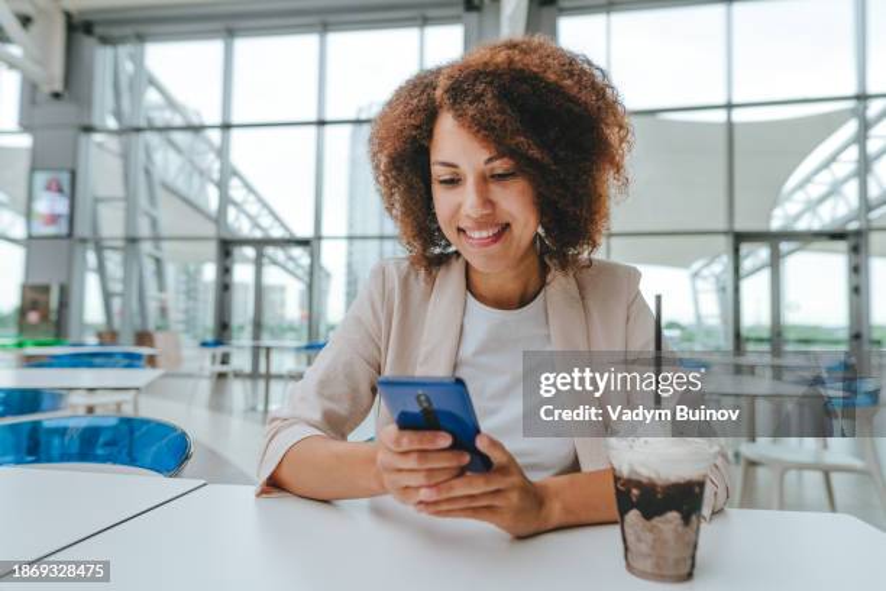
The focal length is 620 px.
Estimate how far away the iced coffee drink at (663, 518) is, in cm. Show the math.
Edge pixels: (663, 437), (663, 582)
Real span ~ 14.4 cm
Span in the image = 582 - 437 = 145 px
Depth = focal length * real span / span in the image = 620 * 14.4 / 145 = 61.6 cm
